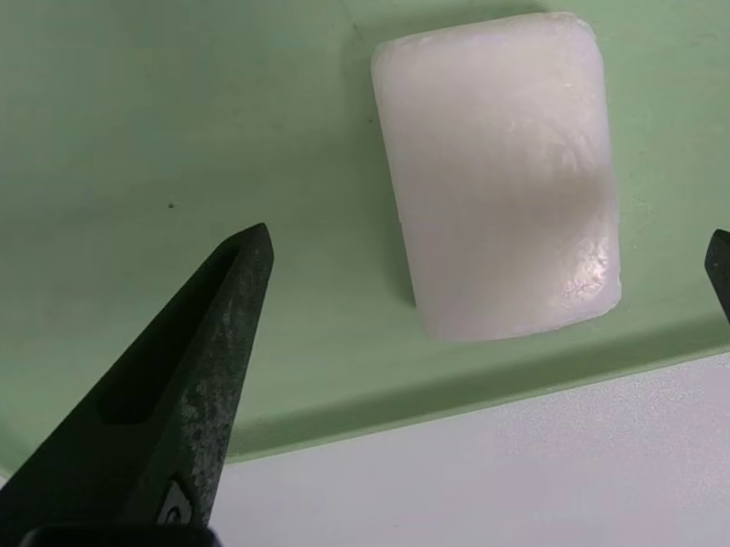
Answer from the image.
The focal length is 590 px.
<question>Let's figure out how wide the pale white soap-like block is.
Options: 102mm | 58mm</question>
<answer>58mm</answer>
<question>Let me know the length of the pale white soap-like block.
Options: 40mm | 85mm</question>
<answer>85mm</answer>
<question>Which is the more distant of the green tray and the pale white soap-like block?
Options: the green tray | the pale white soap-like block</question>
<answer>the green tray</answer>
